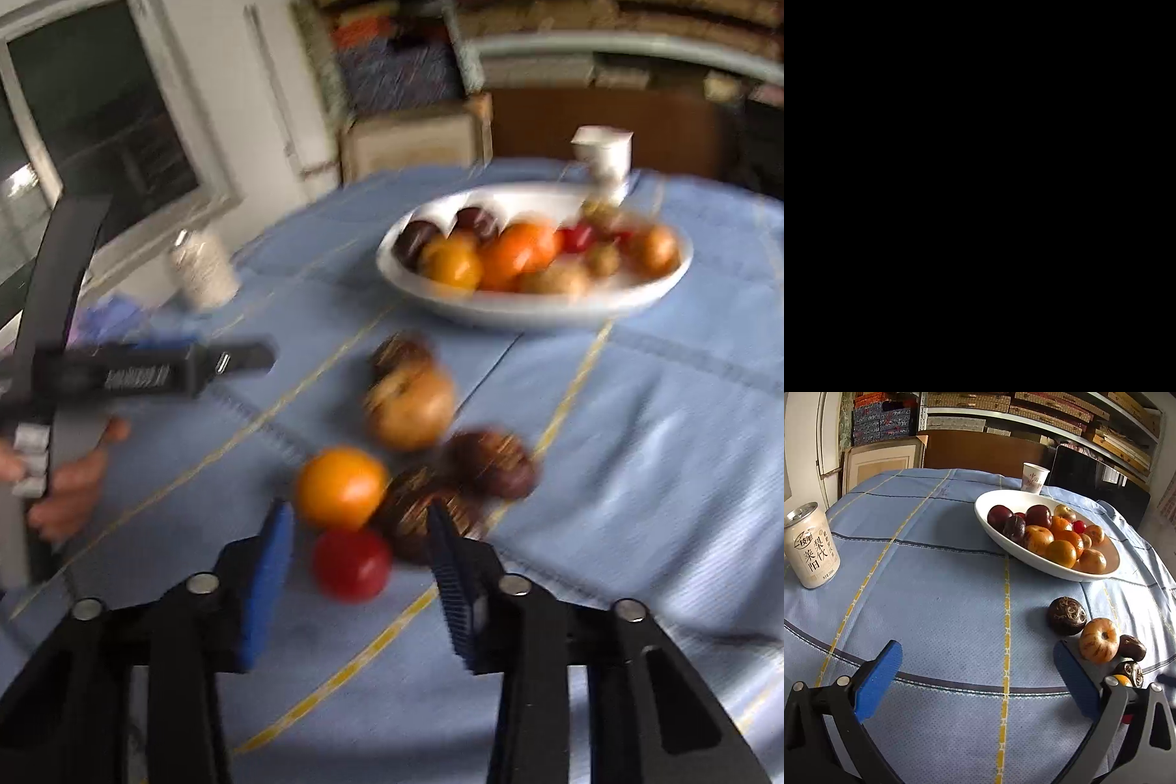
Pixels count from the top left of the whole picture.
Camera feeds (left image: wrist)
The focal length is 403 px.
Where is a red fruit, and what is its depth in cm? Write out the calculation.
Position in the image: (350, 565)
Edge pixels: (311, 569), (392, 564)
Apparent size = √((392 − 311)² + (569 − 564)²) = 81 px
Real size ≈ 3.0 cm
Distance = focal length × real size ÷ apparent size = 403 × 3.0 ÷ 81 = 14.9 cm
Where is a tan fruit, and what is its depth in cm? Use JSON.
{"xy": [410, 407], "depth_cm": 18.3}
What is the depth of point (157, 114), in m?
1.026
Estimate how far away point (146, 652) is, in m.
0.062
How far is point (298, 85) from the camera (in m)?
1.230
